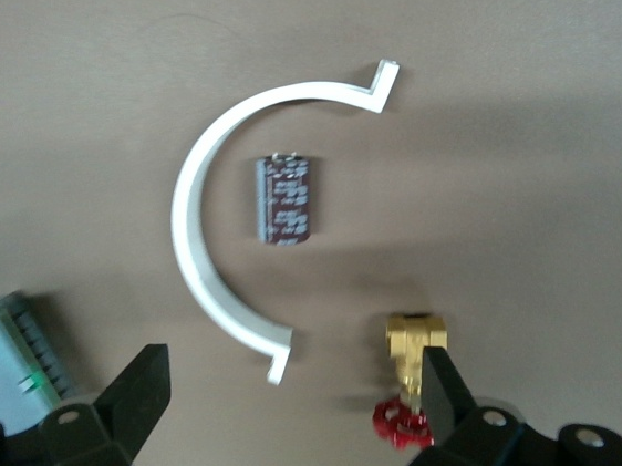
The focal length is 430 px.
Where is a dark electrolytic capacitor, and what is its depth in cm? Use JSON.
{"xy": [282, 174], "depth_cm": 22.7}
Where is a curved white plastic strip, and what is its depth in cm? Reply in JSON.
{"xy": [266, 335], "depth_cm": 26.2}
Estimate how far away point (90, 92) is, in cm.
24.5
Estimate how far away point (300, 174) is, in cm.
23.0
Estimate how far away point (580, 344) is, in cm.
27.8
